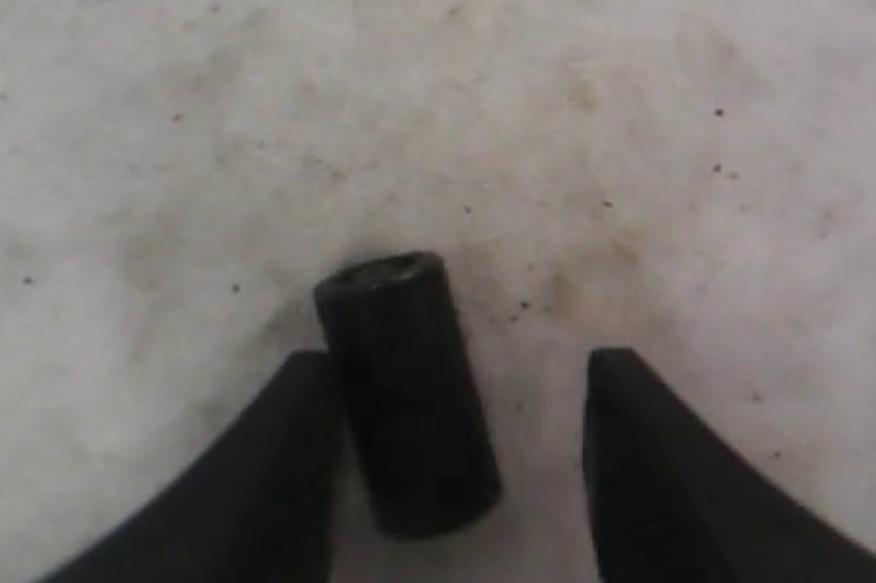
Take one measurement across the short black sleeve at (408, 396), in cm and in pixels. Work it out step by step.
Physical size: about 1.7 cm
Opposite edges: (346, 414), (474, 379)
Apparent size = sqrt((474 - 346)^2 + (414 - 379)^2) = 133 px
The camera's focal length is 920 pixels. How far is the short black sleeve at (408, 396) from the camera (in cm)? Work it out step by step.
Depth = focal length * physical size / apparent size = 920 * 1.7 / 133 = 11.8 cm
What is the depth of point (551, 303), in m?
0.14
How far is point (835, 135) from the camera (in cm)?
14.3
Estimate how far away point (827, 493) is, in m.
0.14
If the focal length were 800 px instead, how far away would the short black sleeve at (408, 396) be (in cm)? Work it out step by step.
Depth = focal length * physical size / apparent size = 800 * 1.7 / 133 = 10.2 cm
